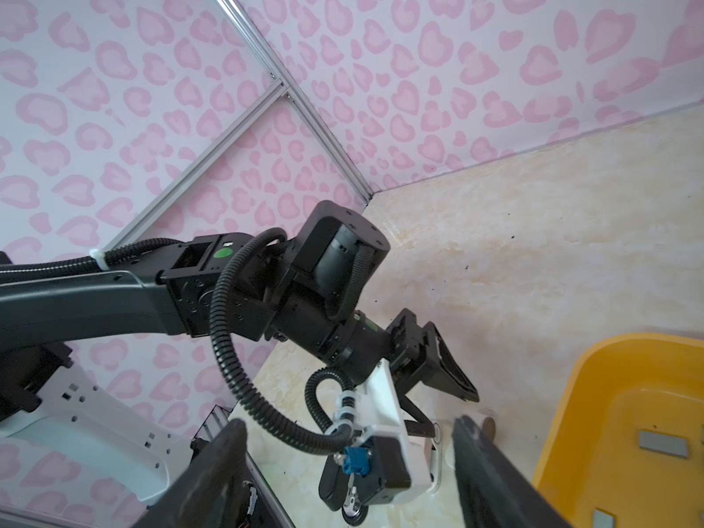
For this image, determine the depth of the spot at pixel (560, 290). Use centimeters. 37.3 centimeters.
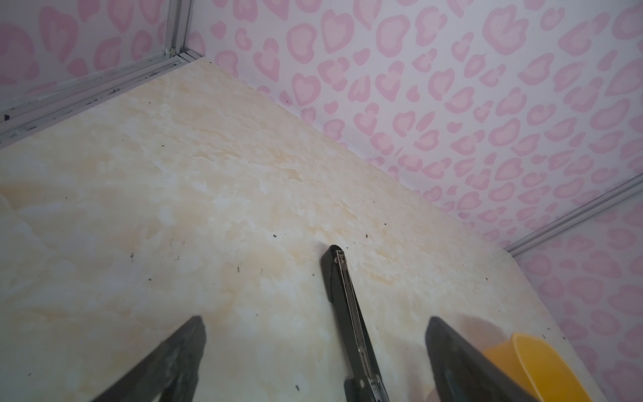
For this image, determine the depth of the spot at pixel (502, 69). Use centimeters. 51.1 centimeters.
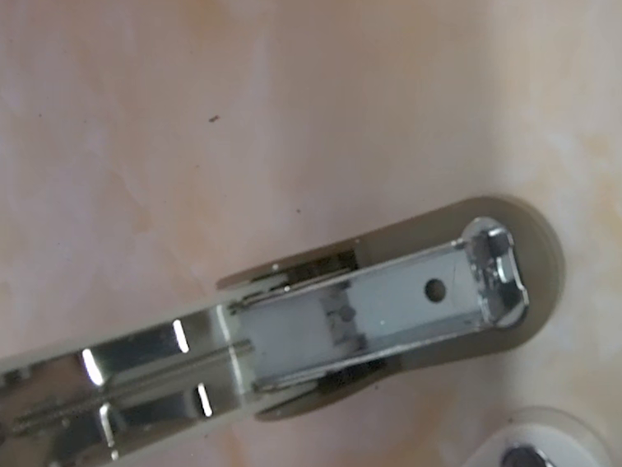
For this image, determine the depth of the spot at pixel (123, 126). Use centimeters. 16.1 centimeters.
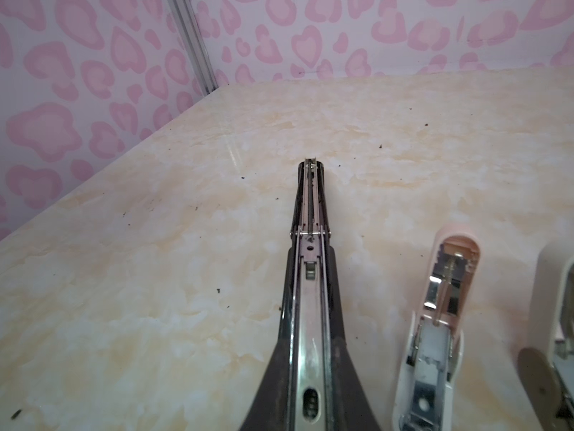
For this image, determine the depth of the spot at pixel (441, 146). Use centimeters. 28.4 centimeters.
